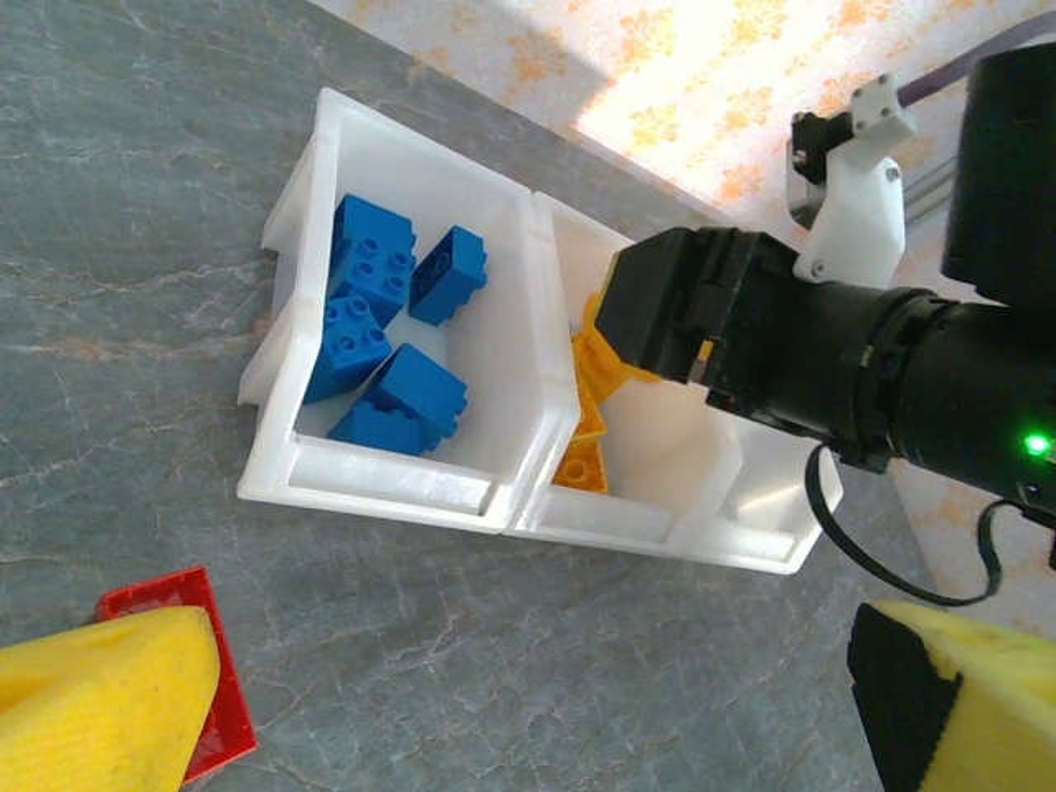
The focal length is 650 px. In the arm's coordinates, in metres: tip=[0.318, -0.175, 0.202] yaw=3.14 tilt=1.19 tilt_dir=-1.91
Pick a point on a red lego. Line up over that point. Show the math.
Red lego: at (228, 738)
Where the gripper would land: (182, 757)
Error right in the picture ≈ 0.008 m
Error up in the picture ≈ 0.004 m
Picture right, in the arm's axes = (cos(yaw), sin(yaw)) = (cos(3.14), sin(3.14)) = (-1.000, 0.002)
Picture up, in the arm's axes = (-sin(yaw), cos(yaw)) = (-0.002, -1.000)
Move = error right · picture right + error up · picture up = 0.008 · (-1.000, 0.002) + 0.004 · (-0.002, -1.000) = (-0.008, -0.004) m
Goal = tip + move = (0.318, -0.175) + (-0.008, -0.004) = (0.310, -0.179) m
Length of the move = √((-0.008)² + (-0.004)²) = 0.009 m
Lined up before the move (within 0.02 m)? 0.009 < 0.02, so yes
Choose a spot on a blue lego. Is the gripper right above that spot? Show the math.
Blue lego: at (449, 273)
Where the gripper would land: (182, 757)
Error right in the picture ≈ 0.056 m
Error up in the picture ≈ 0.222 m
Picture right, in the arm's axes = (cos(yaw), sin(yaw)) = (cos(3.14), sin(3.14)) = (-1.000, 0.002)
Picture up, in the arm's axes = (-sin(yaw), cos(yaw)) = (-0.002, -1.000)
Move = error right · picture right + error up · picture up = 0.056 · (-1.000, 0.002) + 0.222 · (-0.002, -1.000) = (-0.056, -0.222) m
Goal = tip + move = (0.318, -0.175) + (-0.056, -0.222) = (0.262, -0.397) m
Length of the move = √((-0.056)² + (-0.222)²) = 0.229 m
Lined up (within 0.02 m)? 0.229 ≥ 0.02, so no
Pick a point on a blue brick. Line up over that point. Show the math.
Blue brick: at (416, 386)
Where the gripper would land: (182, 757)
Error right in the picture ≈ 0.051 m
Error up in the picture ≈ 0.154 m
Picture right, in the arm's axes = (cos(yaw), sin(yaw)) = (cos(3.14), sin(3.14)) = (-1.000, 0.002)
Picture up, in the arm's axes = (-sin(yaw), cos(yaw)) = (-0.002, -1.000)
Move = error right · picture right + error up · picture up = 0.051 · (-1.000, 0.002) + 0.154 · (-0.002, -1.000) = (-0.051, -0.154) m
Goal = tip + move = (0.318, -0.175) + (-0.051, -0.154) = (0.267, -0.329) m
Length of the move = √((-0.051)² + (-0.154)²) = 0.162 m
Lined up before the move (within 0.02 m)? 0.162 ≥ 0.02, so no
